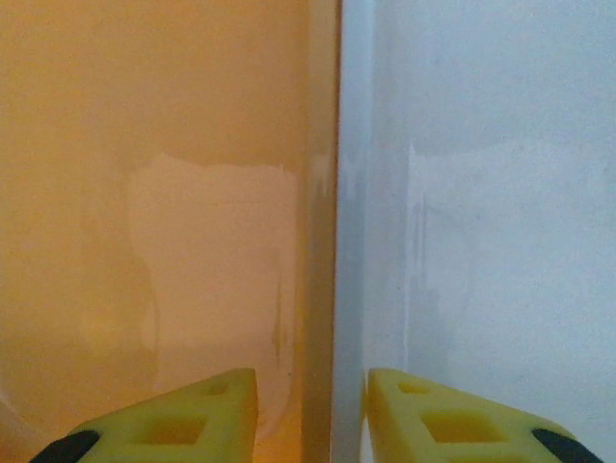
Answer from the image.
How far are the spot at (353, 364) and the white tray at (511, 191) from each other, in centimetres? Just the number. 8
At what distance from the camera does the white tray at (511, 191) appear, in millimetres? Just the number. 133
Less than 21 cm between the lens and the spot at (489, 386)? Yes
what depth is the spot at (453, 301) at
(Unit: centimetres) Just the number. 14
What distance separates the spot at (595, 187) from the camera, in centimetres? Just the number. 13
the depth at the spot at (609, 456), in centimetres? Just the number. 13
